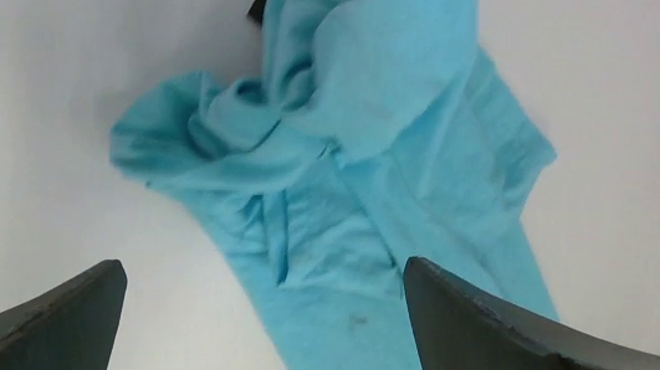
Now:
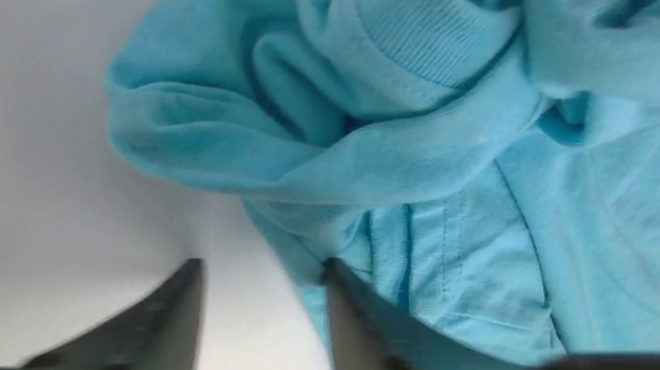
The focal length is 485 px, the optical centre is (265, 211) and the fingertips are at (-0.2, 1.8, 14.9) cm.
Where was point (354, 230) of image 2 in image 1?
[252, 214]
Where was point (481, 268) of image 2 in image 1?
[337, 240]
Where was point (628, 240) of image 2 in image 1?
[443, 222]
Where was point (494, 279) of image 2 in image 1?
[348, 247]
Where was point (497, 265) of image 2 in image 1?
[349, 238]
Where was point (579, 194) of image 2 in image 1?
[398, 194]
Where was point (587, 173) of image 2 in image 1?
[399, 181]
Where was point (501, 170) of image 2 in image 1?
[344, 180]
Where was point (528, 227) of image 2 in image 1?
[367, 215]
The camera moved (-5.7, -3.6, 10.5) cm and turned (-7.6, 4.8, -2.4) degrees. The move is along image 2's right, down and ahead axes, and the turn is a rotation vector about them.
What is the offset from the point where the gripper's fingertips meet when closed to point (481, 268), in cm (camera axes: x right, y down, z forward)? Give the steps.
In image 1: (337, 240)
Lens distortion: small
Corrected for the turn = (337, 240) rotated by (7.6, -4.8, 2.4) degrees = (296, 178)
Shift in x = 296 - 481 = -185 px
Pixels from centre = 296 - 265 = 31 px
Depth = (focal length * move right - pixels from centre * move ahead) / shift = (485 * (-5.7) - 31 * 10.5) / (-185) = (-2764.5 - 325.5) / (-185) = -3090 / (-185) = 16.7 cm
Right of the camera = (x - centre x) * depth / focal length = (481 - 265) * 16.7 / 485 = 7.4 cm
Down from the camera = (y - centre y) * depth / focal length = (268 - 211) * 16.7 / 485 = 2.0 cm
Offset = (right, down, depth) - fingertips = (7.4, 2.0, 16.7) - (-0.2, 1.8, 14.9) = (7.6, 0.2, 1.8) cm
Between the fingers? no
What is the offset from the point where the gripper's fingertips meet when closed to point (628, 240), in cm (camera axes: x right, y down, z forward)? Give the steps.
In image 1: (443, 222)
Lens distortion: small
Corrected for the turn = (443, 222) rotated by (7.6, -4.8, 2.4) degrees = (400, 164)
Shift in x = 400 - 628 = -228 px
Pixels from centre = 400 - 265 = 135 px
Depth = (focal length * move right - pixels from centre * move ahead) / shift = (485 * (-5.7) - 135 * 10.5) / (-228) = (-2764.5 - 1417.5) / (-228) = -4182 / (-228) = 18.3 cm
Right of the camera: about 14.0 cm
Down from the camera: about 1.1 cm
Offset = (right, down, depth) - fingertips = (14.0, 1.1, 18.3) - (-0.2, 1.8, 14.9) = (14.2, -0.7, 3.4) cm
Between the fingers? no
